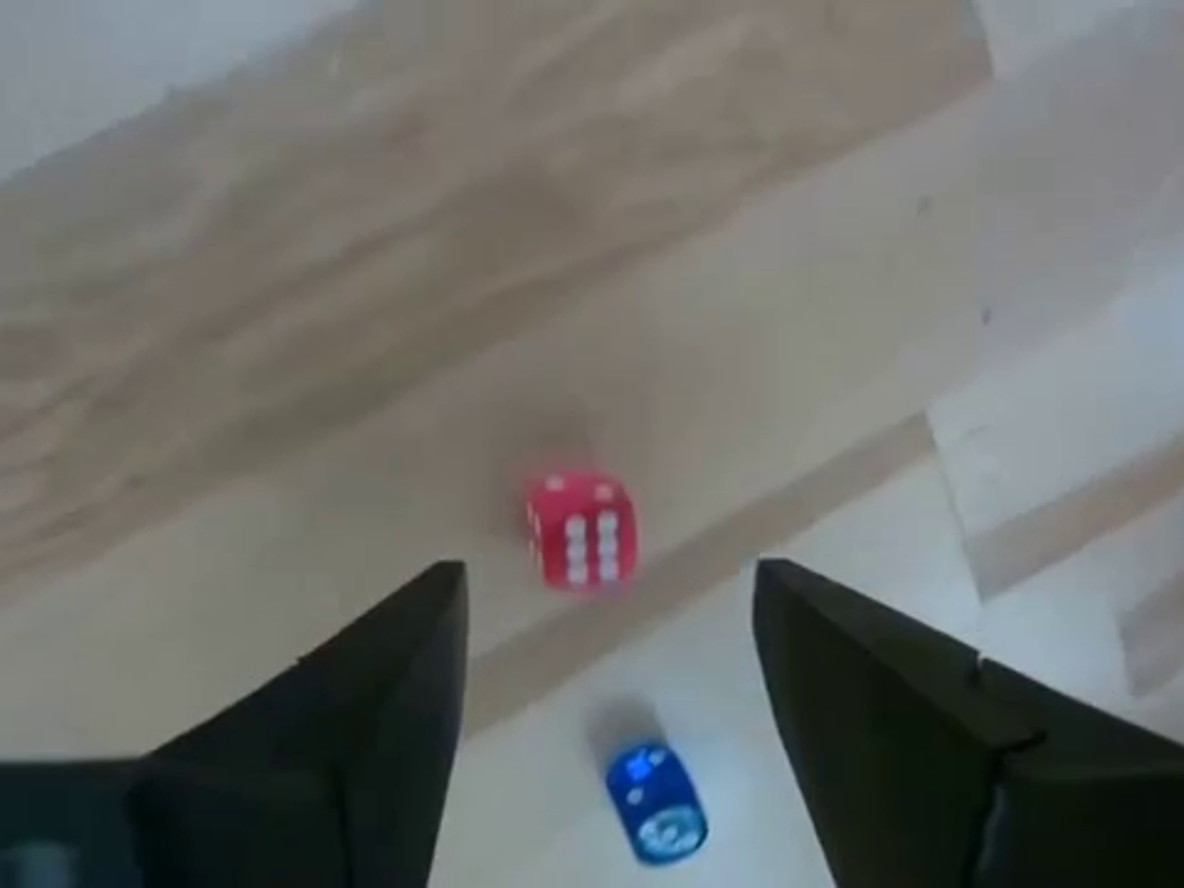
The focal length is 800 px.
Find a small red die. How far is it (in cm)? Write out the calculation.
Pixel: (580, 534)
Opposite edges: (573, 473), (592, 587)
Size in the image = √((592 − 573)² + (587 − 473)²) = 116 px
True size ≈ 1.7 cm
Distance = focal length × true size ÷ size in the image = 800 × 1.7 ÷ 116 = 11.7 cm
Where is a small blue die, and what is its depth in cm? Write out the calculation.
Pixel: (652, 797)
Opposite edges: (620, 815), (695, 784)
Size in the image = √((695 − 620)² + (815 − 784)²) = 81 px
True size ≈ 1.4 cm
Distance = focal length × true size ÷ size in the image = 800 × 1.4 ÷ 81 = 13.8 cm
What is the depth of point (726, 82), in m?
0.110
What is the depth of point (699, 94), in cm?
11.0
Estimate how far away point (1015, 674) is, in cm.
7.3
